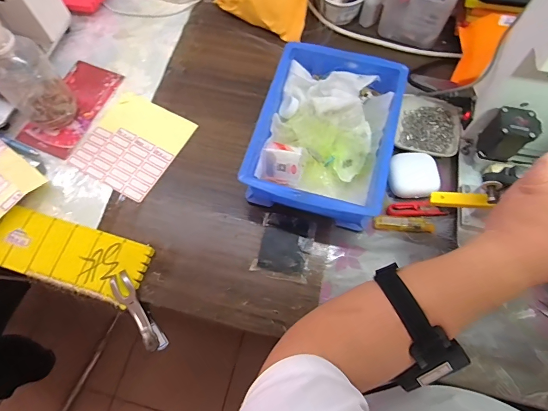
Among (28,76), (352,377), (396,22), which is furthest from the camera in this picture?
(396,22)

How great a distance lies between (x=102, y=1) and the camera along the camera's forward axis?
67.4 centimetres

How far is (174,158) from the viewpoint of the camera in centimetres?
55.6

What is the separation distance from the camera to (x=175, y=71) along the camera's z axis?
0.619 meters

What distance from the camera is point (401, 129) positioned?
1.850 feet

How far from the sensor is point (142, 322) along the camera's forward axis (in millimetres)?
462

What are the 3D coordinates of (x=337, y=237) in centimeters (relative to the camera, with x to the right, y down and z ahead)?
(8.6, 4.4, 50.3)

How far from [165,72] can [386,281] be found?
1.607 feet

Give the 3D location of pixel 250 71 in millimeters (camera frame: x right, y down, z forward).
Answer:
(-39, -221, 615)

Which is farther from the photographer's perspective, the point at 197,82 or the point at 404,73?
the point at 197,82

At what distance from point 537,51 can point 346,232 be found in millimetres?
285

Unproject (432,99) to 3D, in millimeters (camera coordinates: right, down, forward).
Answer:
(235, -156, 550)

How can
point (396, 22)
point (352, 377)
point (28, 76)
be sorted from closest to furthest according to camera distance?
point (352, 377), point (28, 76), point (396, 22)

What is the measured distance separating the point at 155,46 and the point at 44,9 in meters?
0.168

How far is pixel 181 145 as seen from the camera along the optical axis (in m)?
0.564

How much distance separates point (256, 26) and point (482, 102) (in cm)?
38.7

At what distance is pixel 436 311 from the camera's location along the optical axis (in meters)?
0.321

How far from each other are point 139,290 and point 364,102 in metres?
0.412

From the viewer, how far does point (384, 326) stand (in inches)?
12.47

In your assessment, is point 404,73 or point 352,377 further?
point 404,73

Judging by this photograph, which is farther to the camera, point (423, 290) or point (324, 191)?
point (324, 191)

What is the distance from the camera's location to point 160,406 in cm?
105.9

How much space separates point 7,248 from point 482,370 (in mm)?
612
